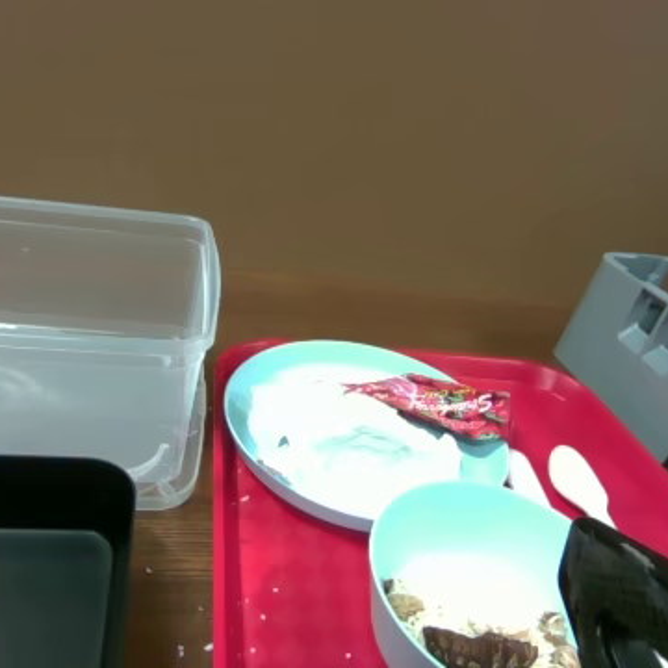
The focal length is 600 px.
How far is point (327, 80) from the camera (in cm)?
54.6
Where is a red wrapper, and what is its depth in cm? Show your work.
Pixel: (472, 414)
Edge pixels: (345, 387), (509, 420)
Span in the image = sqrt((509 - 345)^2 + (420 - 387)^2) = 167 px
Actual span ≈ 11.1 cm
Depth = focal length * actual span / span in the image = 600 * 11.1 / 167 = 39.9 cm
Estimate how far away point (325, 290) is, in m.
0.609
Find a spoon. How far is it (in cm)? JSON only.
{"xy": [572, 474], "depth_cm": 38.5}
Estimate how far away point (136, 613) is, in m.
0.272
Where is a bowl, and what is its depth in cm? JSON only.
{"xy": [464, 529], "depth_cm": 31.0}
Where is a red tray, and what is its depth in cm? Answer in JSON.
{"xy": [292, 559], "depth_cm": 30.7}
